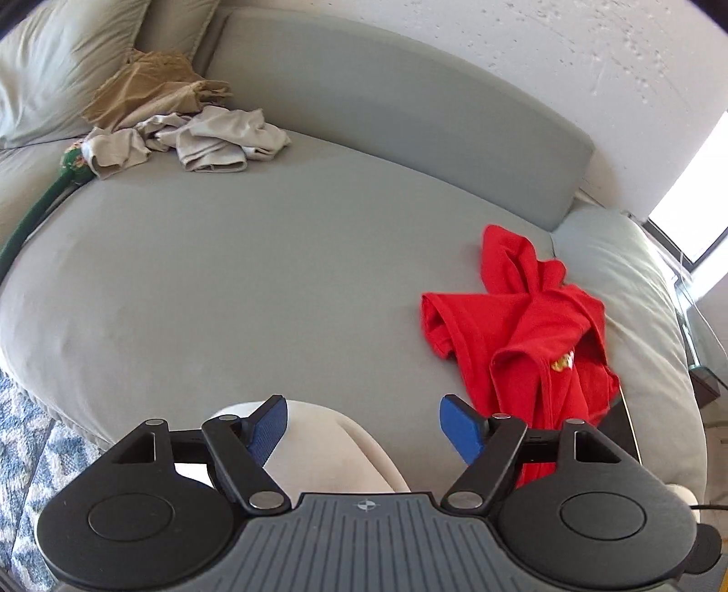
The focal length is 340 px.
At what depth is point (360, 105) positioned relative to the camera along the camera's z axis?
0.571m

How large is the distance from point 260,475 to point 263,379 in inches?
7.97

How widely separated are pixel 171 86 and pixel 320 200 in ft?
1.343

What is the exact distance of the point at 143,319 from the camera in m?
0.253

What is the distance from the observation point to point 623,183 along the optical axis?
2.234 ft

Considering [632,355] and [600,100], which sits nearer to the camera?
[632,355]

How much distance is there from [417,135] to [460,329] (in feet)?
1.479

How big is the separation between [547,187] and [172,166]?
2.334 feet

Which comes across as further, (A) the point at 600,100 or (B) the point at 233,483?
(A) the point at 600,100

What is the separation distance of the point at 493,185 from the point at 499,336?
1.372 feet

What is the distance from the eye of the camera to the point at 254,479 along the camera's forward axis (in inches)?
2.62

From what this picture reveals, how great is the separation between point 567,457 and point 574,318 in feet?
1.089

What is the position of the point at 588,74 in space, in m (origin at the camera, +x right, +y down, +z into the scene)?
(0.515, -0.574, 0.504)

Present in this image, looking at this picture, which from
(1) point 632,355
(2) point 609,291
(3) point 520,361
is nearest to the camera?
(3) point 520,361

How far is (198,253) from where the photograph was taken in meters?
0.325

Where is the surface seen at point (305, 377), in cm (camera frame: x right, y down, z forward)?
(-5.3, 4.7, 27.6)

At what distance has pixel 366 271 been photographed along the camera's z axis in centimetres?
38.9

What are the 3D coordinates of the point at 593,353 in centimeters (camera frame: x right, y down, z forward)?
(28.6, 4.2, 36.1)

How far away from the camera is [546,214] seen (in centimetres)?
64.0

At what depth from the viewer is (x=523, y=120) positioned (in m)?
0.554

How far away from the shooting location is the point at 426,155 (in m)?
0.610

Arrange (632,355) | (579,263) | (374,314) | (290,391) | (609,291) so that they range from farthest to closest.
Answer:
(579,263), (609,291), (632,355), (374,314), (290,391)

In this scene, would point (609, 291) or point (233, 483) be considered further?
point (609, 291)
